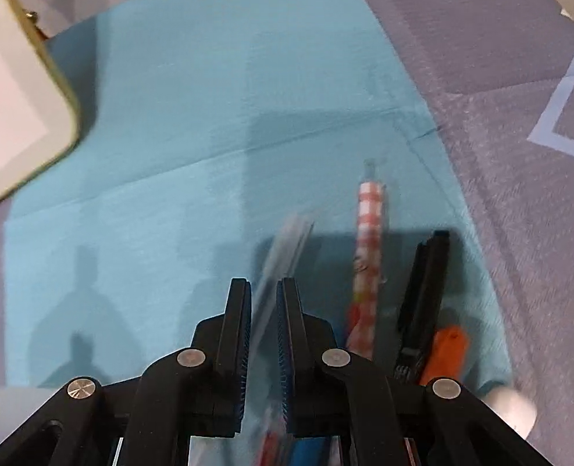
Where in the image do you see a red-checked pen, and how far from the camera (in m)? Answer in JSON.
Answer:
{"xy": [367, 229], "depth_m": 0.138}

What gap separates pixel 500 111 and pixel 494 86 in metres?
0.016

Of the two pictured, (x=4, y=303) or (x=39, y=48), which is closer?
(x=39, y=48)

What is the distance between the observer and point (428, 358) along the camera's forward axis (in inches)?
4.69

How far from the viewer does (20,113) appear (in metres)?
0.156

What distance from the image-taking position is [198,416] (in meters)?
0.069

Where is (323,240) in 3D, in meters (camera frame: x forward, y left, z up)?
(0.146, -0.015, -0.003)

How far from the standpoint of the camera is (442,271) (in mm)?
128

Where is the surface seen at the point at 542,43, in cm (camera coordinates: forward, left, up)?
(15.7, -16.2, 11.1)

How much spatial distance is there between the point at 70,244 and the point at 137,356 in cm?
7.2

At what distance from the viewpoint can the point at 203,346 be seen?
89 mm

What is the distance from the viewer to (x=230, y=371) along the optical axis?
79 millimetres

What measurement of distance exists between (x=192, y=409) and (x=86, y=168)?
0.163 m

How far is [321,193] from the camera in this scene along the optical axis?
15.2 cm

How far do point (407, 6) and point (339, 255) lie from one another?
163mm

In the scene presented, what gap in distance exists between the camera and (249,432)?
127 millimetres

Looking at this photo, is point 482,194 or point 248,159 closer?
point 482,194

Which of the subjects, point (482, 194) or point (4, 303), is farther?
point (4, 303)

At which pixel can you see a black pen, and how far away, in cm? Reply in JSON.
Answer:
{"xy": [423, 293], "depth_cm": 12.6}

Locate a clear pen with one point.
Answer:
(282, 249)

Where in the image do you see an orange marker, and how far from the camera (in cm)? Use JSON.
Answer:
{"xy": [443, 350], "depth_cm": 11.6}
